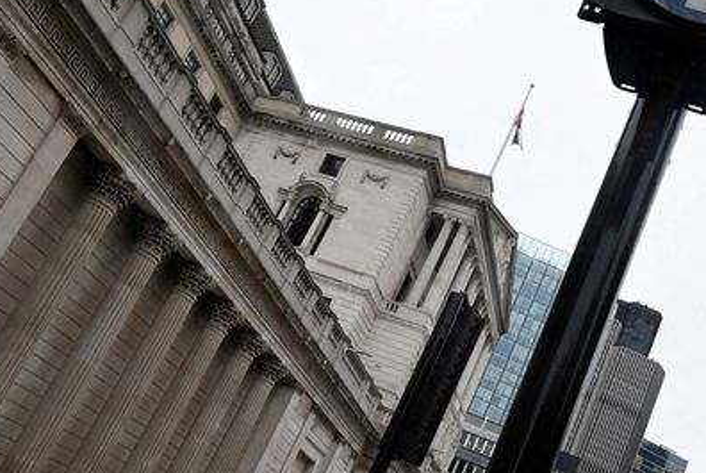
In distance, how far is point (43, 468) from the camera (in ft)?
67.6

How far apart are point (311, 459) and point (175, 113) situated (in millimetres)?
18219

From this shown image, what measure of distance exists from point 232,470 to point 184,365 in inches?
200

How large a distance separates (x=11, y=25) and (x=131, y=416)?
11792 mm

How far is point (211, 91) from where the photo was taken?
1426 inches

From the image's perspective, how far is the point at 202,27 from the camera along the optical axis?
33.2 m

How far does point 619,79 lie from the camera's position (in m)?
2.41

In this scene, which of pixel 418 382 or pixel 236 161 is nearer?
pixel 418 382

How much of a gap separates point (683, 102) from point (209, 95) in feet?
115

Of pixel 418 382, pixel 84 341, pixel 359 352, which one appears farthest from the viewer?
pixel 359 352

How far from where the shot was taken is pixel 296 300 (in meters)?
27.6

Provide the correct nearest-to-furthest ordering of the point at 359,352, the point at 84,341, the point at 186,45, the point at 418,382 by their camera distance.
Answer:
1. the point at 418,382
2. the point at 84,341
3. the point at 186,45
4. the point at 359,352

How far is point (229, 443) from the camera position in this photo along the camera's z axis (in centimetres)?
2696

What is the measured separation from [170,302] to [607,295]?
21529 mm

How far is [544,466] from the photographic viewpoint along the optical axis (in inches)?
71.1

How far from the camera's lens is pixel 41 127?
54.3 feet

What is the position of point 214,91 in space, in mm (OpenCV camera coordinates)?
(-6183, -6321, 36554)

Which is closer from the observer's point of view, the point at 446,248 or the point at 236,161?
the point at 236,161

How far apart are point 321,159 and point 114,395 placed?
21.1 m

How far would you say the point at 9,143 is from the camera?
15.9 m

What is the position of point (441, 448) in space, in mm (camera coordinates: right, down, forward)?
(5743, 13958, 52865)

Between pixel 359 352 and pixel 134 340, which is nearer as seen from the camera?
pixel 134 340

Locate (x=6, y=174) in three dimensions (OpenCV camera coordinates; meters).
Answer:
(-6.95, -1.24, 16.04)
